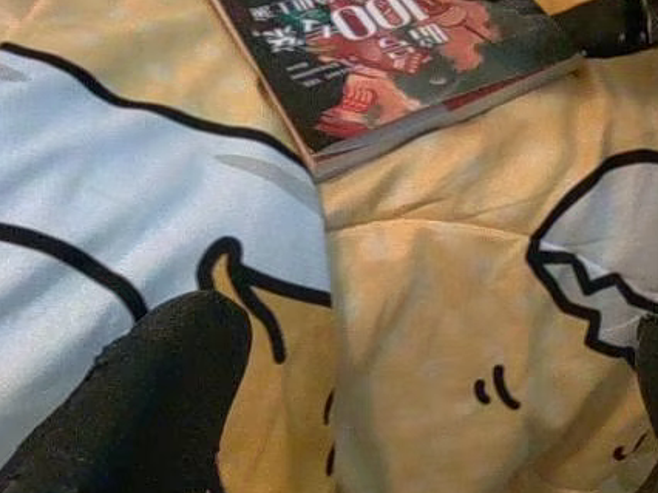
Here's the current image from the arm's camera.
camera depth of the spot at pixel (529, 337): 279 mm
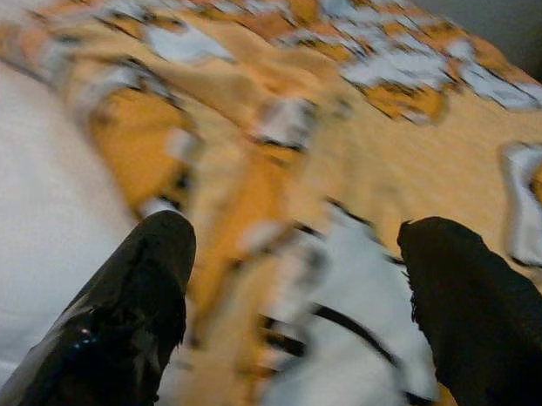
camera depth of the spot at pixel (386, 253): 239 mm
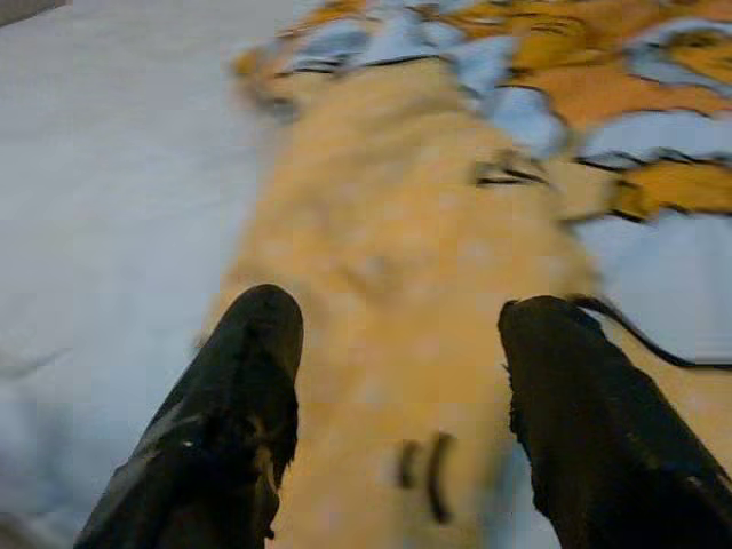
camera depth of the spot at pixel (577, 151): 330 mm
